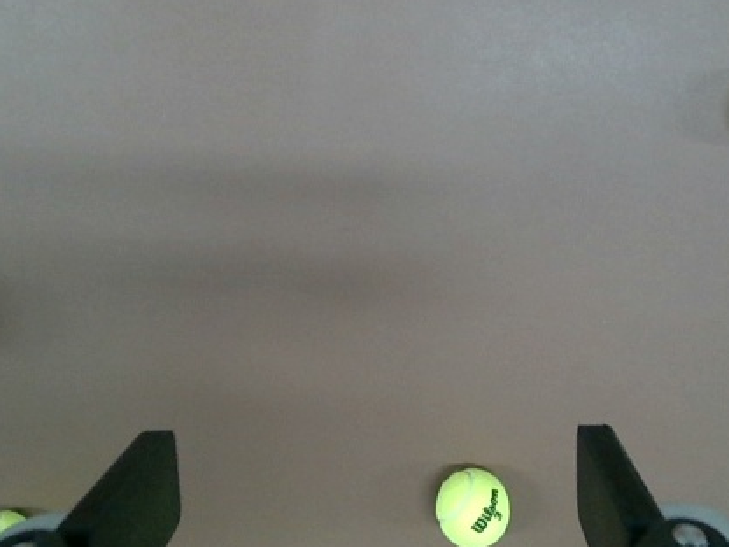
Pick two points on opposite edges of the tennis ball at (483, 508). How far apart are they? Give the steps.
True size ≈ 6.5 cm
Edge pixels: (437, 508), (509, 508)
Size in pixels = 509 - 437 = 72 px
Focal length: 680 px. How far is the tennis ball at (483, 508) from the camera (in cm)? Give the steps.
Distance from the camera = focal length · true size / size in pixels = 680 · 6.5 / 72 = 61.4 cm
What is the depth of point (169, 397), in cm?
65.6
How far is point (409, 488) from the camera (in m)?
0.663
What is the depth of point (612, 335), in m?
0.633
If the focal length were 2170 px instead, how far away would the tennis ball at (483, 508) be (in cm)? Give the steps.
Distance from the camera = focal length · true size / size in pixels = 2170 · 6.5 / 72 = 195.9 cm
